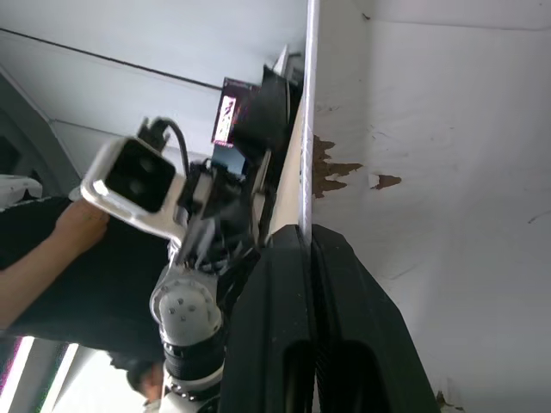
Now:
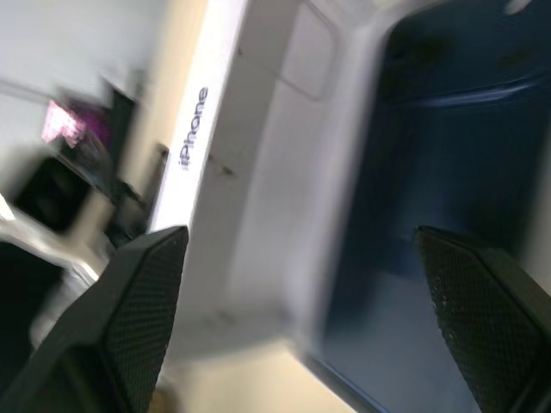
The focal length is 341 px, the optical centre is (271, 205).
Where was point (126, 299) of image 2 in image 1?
on the gripper
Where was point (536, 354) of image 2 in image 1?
on the gripper
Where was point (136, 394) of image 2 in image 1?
on the gripper
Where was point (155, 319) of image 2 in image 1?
on the gripper
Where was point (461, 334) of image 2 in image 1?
on the gripper
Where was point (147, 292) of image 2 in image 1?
on the gripper
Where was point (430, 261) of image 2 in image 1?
on the gripper
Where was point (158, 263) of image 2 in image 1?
on the gripper
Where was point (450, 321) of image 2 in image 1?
on the gripper
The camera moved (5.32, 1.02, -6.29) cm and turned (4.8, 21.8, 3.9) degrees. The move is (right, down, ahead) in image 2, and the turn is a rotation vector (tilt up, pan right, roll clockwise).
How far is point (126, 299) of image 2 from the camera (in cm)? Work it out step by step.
Match in image 1: it moves with the camera, so can't triangulate
Estimated depth ≈ 6.1 cm
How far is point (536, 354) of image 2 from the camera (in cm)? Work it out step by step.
Match in image 1: it moves with the camera, so can't triangulate
Estimated depth ≈ 5.6 cm
